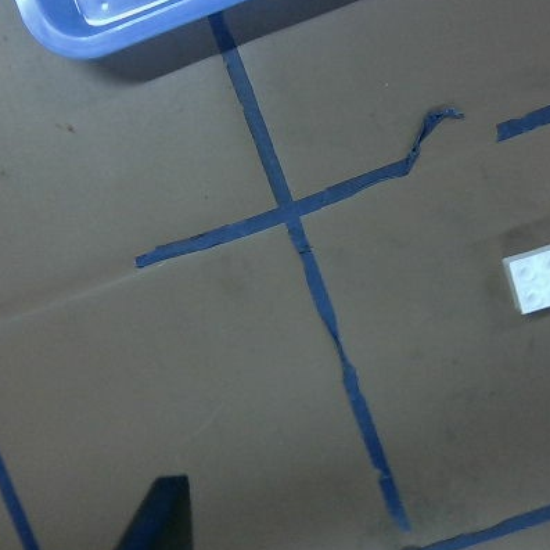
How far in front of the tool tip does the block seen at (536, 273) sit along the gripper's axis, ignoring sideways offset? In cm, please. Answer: roughly 21.9 cm
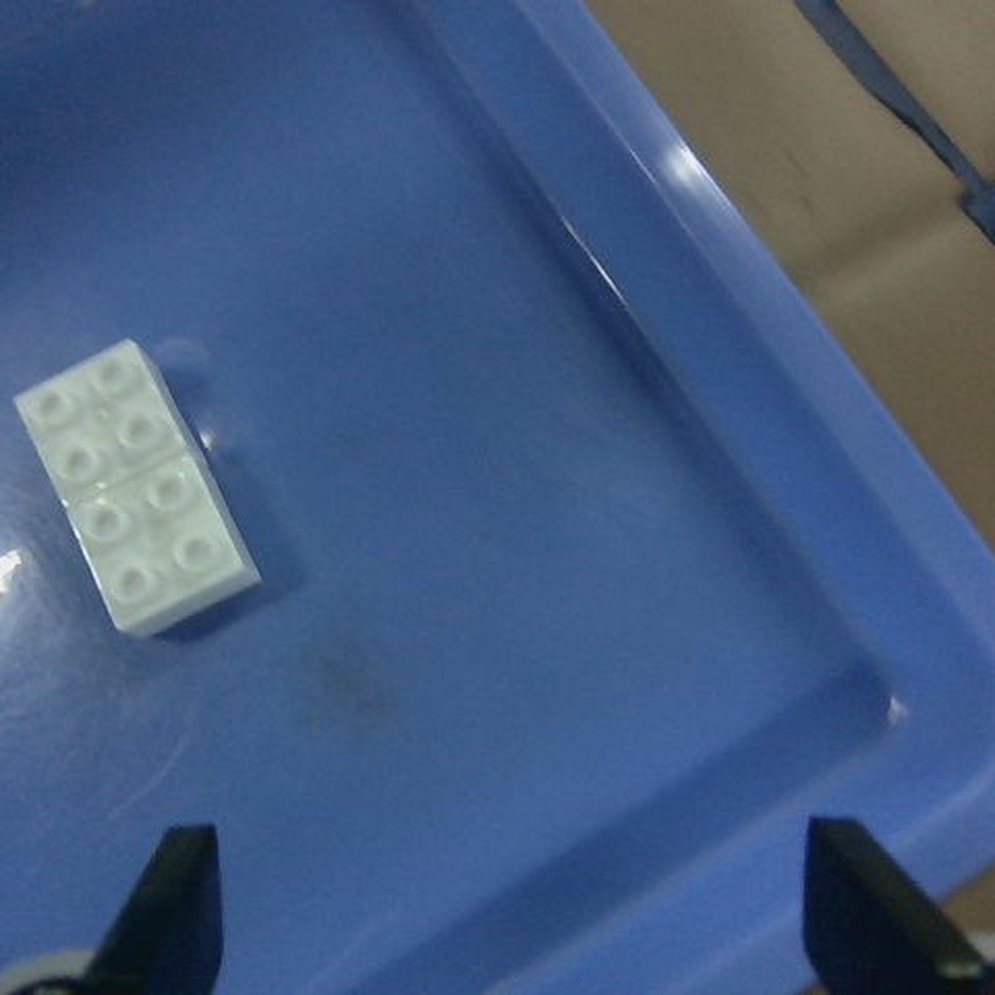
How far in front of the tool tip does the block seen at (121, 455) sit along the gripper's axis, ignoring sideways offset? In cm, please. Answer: roughly 7.4 cm
